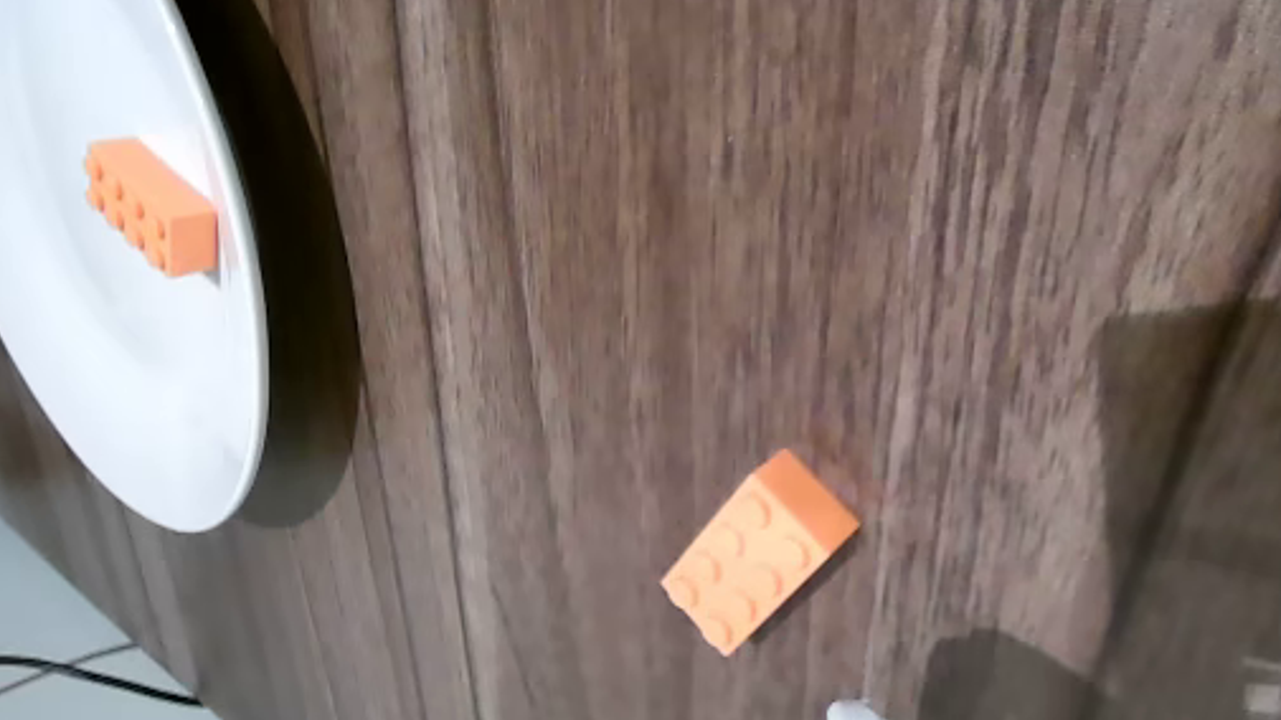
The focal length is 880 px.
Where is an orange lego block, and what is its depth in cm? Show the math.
Location: (782, 523)
Endpoints: (718, 516), (793, 591)
Size in pixels = √((793 − 718)² + (591 − 516)²) = 106 px
Actual size ≈ 1.6 cm
Depth = focal length × actual size ÷ size in pixels = 880 × 1.6 ÷ 106 = 13.3 cm
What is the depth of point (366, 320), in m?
0.198
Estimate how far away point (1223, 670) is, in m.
0.108
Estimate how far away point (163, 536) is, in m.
0.326
